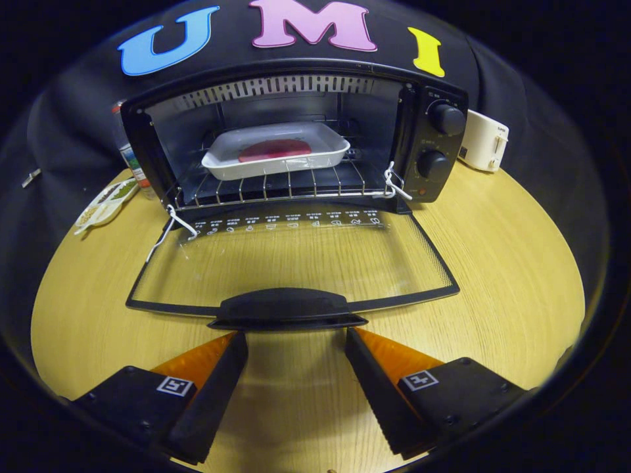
1. Please verify whether the lens is less than 130 mm from pixel (392, 311). Return a boolean.
False
2. Please verify whether the lens is less than 100 mm from pixel (476, 252). Return a boolean.
False
3. Please verify whether the lens is less than 70 mm from pixel (139, 156). Return a boolean.
False
